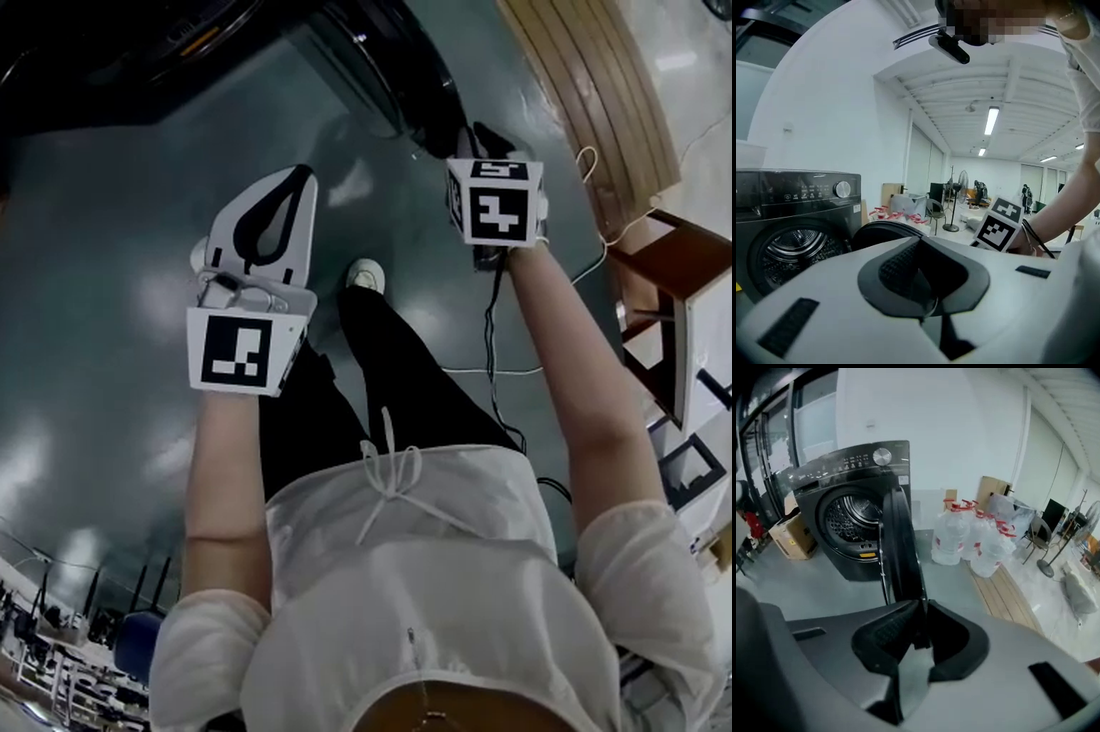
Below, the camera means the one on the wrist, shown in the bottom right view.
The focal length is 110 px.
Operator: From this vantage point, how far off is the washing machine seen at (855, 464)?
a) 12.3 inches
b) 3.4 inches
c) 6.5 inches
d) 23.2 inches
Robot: a
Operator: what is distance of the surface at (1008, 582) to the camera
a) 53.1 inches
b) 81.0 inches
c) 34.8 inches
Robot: c
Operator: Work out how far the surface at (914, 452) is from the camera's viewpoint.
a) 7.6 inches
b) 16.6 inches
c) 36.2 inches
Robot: c
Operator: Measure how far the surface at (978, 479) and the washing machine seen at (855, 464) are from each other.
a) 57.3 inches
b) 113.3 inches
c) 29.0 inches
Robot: a
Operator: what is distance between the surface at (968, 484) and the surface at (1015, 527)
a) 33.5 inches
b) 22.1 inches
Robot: a
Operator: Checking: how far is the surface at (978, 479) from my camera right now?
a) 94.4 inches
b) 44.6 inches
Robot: b
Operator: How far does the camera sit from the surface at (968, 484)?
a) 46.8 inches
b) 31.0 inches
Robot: a
